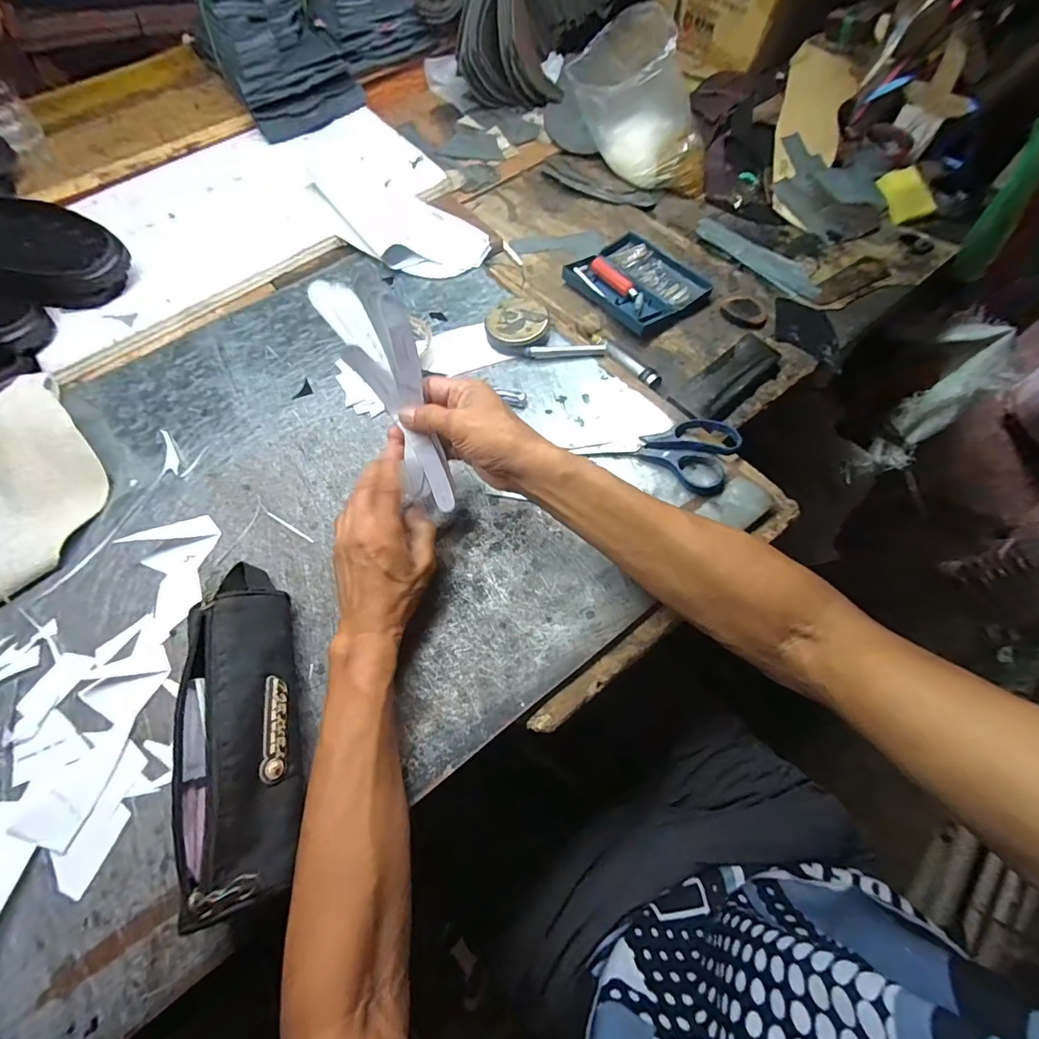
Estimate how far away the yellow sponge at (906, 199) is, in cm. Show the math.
Endpoints: (894, 169), (916, 221)
Actual size ≈ 8.5 cm
Apparent size = √((916 - 894)² + (221 - 169)²) = 56 px
Focal length ≈ 460 px
Depth = focal length · actual size / apparent size = 460 · 8.5 / 56 = 69.8 cm
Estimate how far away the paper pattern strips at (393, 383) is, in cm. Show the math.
Endpoints: (325, 280), (451, 512)
Actual size ≈ 21.8 cm
Apparent size = √((451 - 325)² + (512 - 280)²) = 264 px
Depth = focal length · actual size / apparent size = 460 · 21.8 / 264 = 38.0 cm
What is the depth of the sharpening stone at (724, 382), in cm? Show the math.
Endpoints: (688, 417), (773, 348)
Actual size ≈ 12.9 cm
Apparent size = √((773 - 688)² + (417 - 348)²) = 109 px
Depth = focal length · actual size / apparent size = 460 · 12.9 / 109 = 54.4 cm
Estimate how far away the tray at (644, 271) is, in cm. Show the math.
Endpoints: (562, 270), (711, 291)
Actual size ≈ 20.2 cm
Apparent size = √((711 - 562)² + (291 - 270)²) = 150 px
Depth = focal length · actual size / apparent size = 460 · 20.2 / 150 = 61.9 cm
